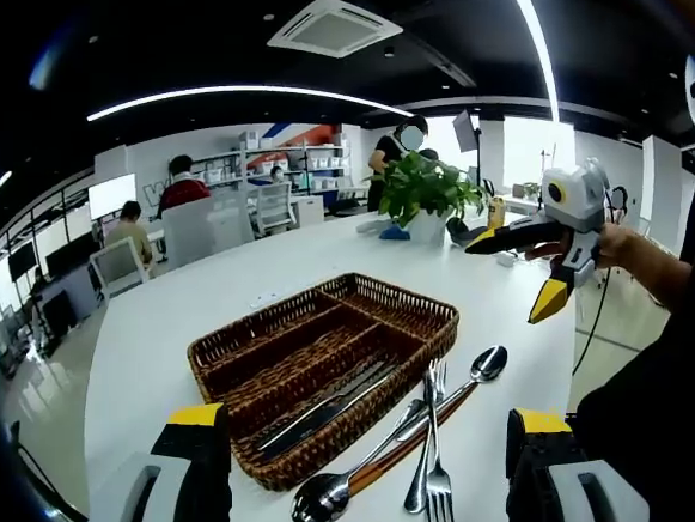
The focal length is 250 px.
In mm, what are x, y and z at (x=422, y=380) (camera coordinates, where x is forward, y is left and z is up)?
(258, -85, -136)

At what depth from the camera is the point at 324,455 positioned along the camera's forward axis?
17.6 cm

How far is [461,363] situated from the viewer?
0.279m

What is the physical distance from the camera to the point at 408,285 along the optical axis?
1.527 feet

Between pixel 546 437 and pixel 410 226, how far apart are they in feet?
2.241

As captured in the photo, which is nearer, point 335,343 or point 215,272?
point 335,343

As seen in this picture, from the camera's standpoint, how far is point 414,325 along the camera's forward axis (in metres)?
0.345

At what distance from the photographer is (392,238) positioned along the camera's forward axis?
726mm

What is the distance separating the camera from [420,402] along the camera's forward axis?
0.228 m

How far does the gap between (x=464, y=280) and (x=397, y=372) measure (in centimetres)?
32.0

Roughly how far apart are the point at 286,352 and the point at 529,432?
281 mm

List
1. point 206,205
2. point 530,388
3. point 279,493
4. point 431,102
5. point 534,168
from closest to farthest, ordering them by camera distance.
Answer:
point 279,493
point 530,388
point 206,205
point 534,168
point 431,102

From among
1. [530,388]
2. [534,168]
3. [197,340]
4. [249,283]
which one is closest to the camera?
[530,388]

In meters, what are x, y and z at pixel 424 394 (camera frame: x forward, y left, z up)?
(0.239, -0.081, -0.144)

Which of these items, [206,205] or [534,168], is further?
[534,168]

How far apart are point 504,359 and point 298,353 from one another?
266 mm

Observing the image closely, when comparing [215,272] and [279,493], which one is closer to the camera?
[279,493]

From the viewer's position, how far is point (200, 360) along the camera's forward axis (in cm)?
27.7

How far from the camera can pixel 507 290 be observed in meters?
0.435

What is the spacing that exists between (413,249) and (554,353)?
1.428 feet

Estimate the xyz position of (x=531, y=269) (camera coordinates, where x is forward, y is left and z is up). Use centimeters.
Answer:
(51.3, -45.8, -1.2)

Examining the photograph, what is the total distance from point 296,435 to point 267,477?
57mm

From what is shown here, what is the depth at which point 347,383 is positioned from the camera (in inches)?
10.11
